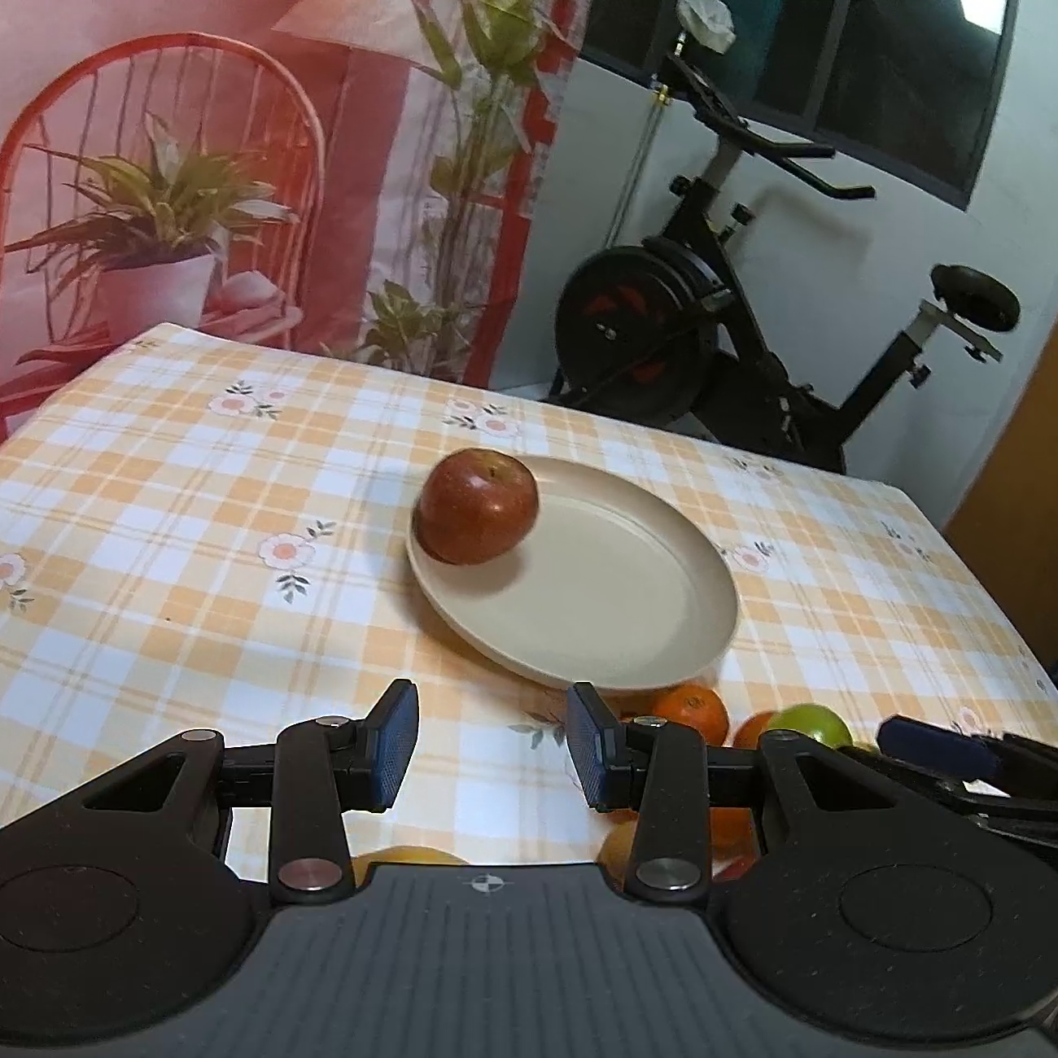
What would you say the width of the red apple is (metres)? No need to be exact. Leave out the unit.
0.06
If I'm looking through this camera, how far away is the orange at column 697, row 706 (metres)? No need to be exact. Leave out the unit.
0.26
